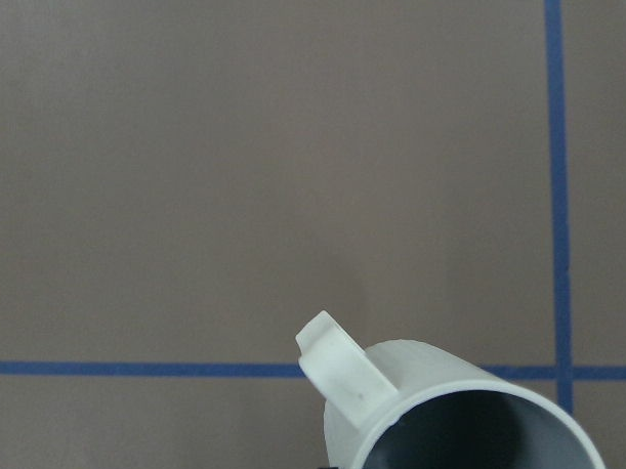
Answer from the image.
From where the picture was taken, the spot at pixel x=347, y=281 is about 0.300m away.
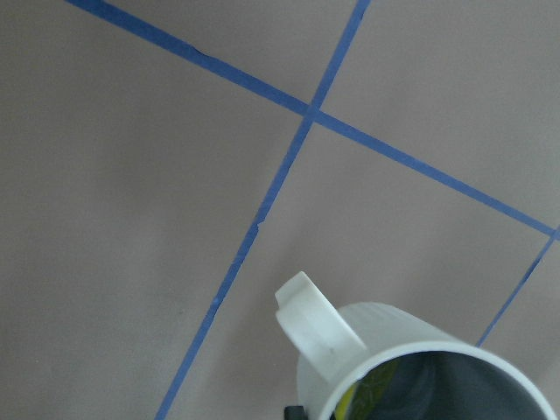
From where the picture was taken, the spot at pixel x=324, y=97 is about 0.320m away.
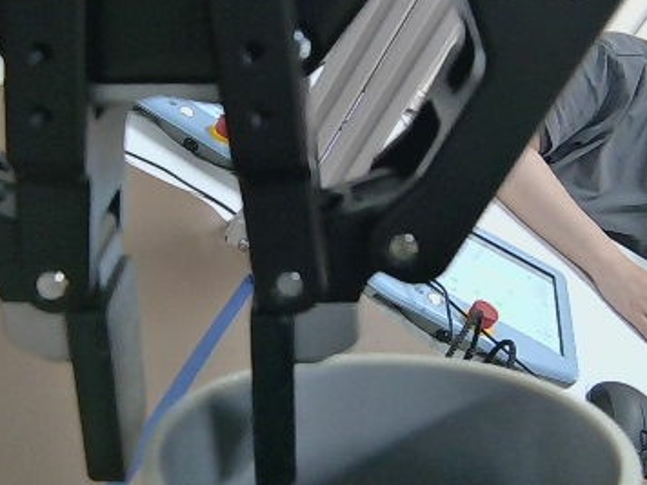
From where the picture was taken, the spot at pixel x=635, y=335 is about 1.096m away.
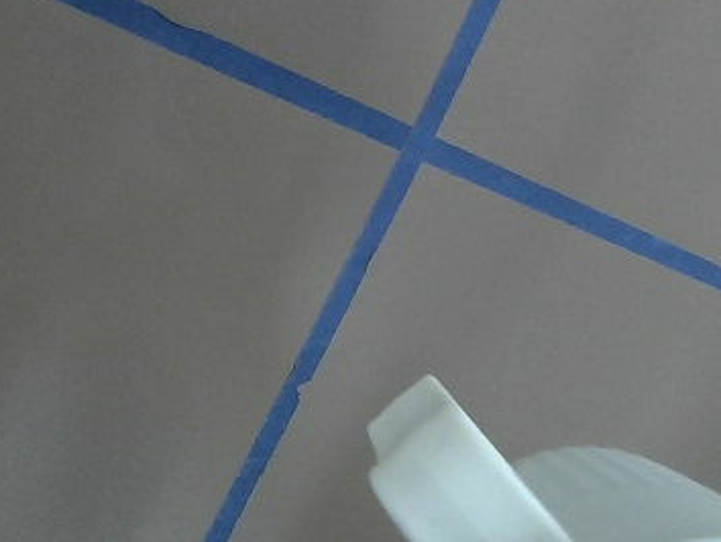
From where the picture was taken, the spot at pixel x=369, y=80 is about 0.321m away.
